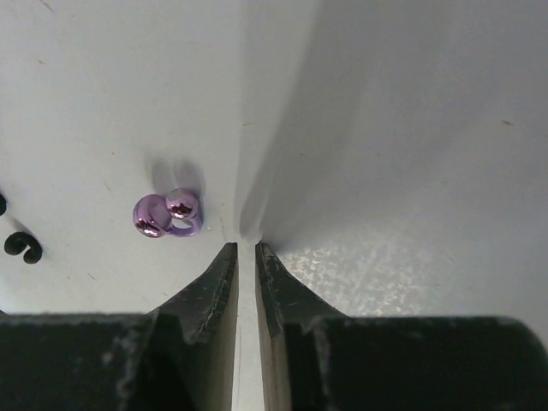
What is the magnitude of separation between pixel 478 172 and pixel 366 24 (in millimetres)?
46

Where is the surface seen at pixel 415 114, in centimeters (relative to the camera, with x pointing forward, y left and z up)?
(9.4, -3.5, 2.3)

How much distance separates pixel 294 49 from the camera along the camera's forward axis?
0.097 metres

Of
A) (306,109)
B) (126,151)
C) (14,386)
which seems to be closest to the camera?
(14,386)

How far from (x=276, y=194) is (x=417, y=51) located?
6.2 cm

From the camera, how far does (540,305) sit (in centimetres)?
11.1

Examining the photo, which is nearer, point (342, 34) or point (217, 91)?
point (342, 34)

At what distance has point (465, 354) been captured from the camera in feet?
0.108

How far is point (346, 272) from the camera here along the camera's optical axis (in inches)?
5.40

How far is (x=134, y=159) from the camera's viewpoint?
152 millimetres

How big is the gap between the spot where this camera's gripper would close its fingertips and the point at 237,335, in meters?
0.077

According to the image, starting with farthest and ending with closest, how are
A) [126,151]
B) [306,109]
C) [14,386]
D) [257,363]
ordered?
[257,363] > [126,151] > [306,109] > [14,386]

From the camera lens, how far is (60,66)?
13.9cm

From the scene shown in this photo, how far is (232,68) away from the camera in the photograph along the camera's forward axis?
10.8 centimetres

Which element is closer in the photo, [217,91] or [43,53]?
[217,91]

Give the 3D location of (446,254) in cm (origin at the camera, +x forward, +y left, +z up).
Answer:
(11.4, -5.2, -1.5)

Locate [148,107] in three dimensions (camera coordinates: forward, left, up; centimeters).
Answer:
(13.1, 4.6, 3.6)

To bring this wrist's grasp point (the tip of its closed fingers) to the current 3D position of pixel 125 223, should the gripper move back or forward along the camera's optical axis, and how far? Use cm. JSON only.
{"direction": "forward", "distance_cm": 3.8}

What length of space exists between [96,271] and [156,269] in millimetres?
68

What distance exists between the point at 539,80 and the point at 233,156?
0.277 feet

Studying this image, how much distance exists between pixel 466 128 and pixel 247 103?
59mm

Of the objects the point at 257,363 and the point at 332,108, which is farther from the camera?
the point at 257,363

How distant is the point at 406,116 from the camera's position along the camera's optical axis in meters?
0.095

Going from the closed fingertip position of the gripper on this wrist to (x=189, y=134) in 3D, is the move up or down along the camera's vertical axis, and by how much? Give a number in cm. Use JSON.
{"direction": "up", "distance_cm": 4.3}

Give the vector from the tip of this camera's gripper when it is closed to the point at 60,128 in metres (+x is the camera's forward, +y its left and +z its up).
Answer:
(0.014, 0.088, 0.053)

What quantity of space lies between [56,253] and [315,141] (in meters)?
0.229

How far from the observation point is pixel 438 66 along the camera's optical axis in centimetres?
8.5
